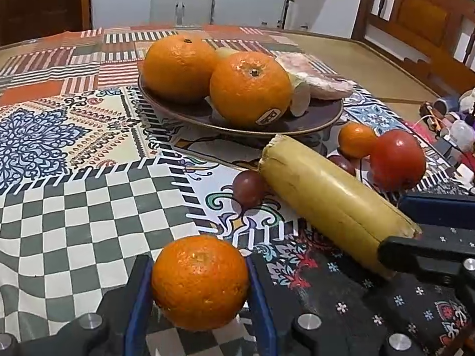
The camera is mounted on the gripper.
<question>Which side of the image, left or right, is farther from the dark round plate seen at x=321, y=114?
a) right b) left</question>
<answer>b) left</answer>
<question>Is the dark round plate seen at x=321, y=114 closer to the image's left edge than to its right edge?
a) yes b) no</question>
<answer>b) no</answer>
